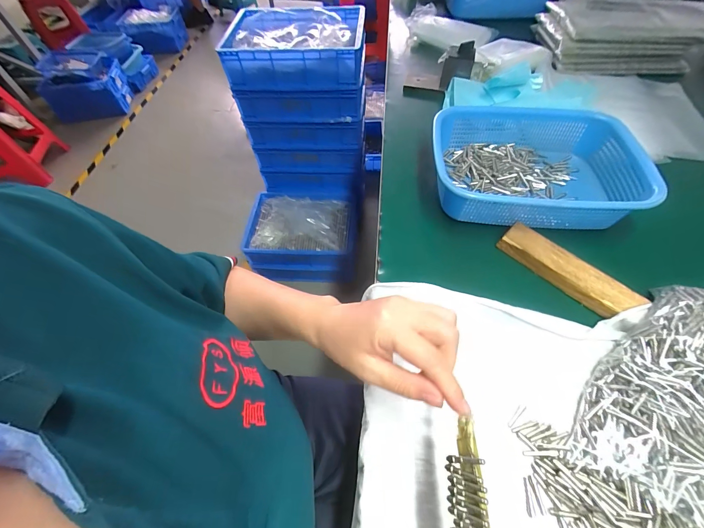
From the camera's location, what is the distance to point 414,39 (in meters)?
0.777

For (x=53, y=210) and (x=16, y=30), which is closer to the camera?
(x=53, y=210)

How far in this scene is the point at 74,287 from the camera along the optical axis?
0.170 m

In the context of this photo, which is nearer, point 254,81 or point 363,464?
point 363,464

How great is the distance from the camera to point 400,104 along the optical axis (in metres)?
0.644

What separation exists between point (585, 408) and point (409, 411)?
17.5 cm

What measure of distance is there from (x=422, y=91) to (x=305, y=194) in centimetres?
68.5

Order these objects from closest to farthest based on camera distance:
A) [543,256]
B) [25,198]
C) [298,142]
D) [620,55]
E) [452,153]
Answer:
[25,198] < [543,256] < [452,153] < [620,55] < [298,142]

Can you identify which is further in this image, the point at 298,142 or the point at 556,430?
the point at 298,142

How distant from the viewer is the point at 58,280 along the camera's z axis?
6.56 inches

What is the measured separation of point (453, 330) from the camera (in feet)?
0.739

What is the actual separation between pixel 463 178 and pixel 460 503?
430mm

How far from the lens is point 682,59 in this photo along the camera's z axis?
637mm

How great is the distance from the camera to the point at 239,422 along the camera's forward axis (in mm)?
207

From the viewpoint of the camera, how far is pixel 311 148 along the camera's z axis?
43.38 inches

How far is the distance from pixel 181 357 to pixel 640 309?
46.1 cm

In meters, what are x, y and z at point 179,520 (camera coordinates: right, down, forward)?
(-0.087, 0.129, 0.159)

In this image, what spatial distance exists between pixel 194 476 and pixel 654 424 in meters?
0.382

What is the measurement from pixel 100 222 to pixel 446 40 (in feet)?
2.753

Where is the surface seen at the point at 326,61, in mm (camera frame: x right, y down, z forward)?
(-70, -555, 865)

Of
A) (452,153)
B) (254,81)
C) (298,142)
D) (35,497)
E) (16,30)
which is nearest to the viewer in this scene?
(35,497)

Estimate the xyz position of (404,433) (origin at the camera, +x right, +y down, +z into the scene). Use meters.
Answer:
(0.053, 0.169, 0.314)

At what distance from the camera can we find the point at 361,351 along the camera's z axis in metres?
0.230
